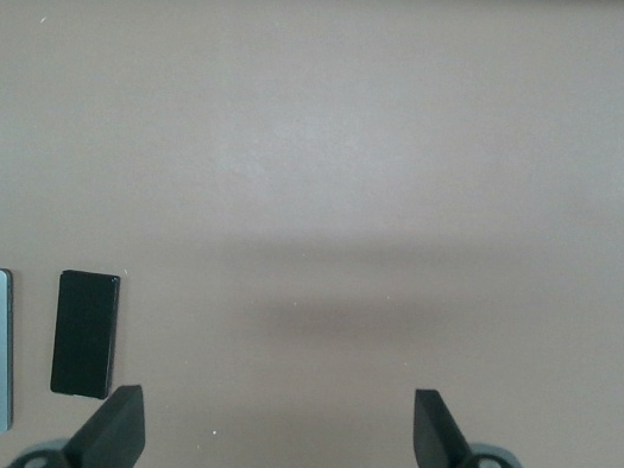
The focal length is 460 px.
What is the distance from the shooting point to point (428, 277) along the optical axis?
56.2cm

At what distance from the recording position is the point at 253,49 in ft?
1.77

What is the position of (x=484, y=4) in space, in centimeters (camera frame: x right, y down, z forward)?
(20.1, -26.8, 53.0)

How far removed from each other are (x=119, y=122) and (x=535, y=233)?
20.50 inches

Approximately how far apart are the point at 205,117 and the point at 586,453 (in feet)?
2.09

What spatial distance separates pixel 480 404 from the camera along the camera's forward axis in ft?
1.89

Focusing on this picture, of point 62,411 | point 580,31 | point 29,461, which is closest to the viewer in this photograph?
point 29,461

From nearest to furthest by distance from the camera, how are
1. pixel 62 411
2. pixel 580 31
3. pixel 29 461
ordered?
1. pixel 29 461
2. pixel 580 31
3. pixel 62 411

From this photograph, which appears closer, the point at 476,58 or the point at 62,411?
the point at 476,58

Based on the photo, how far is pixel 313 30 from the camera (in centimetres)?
53.7

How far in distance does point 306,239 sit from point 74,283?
0.957ft

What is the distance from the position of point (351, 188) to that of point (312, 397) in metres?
0.27

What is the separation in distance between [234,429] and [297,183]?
32.2cm

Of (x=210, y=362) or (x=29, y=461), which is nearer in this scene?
(x=29, y=461)

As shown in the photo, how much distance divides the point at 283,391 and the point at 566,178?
0.43 metres

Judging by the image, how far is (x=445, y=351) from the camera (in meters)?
0.57

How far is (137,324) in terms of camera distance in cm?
57.7

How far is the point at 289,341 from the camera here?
1.883ft

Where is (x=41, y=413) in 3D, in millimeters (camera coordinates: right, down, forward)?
(-350, 232, 591)

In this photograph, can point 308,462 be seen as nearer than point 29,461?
No

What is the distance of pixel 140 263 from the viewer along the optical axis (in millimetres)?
569

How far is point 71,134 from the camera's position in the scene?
555 mm

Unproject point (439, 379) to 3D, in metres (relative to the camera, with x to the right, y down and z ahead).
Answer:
(0.159, 0.182, 0.574)
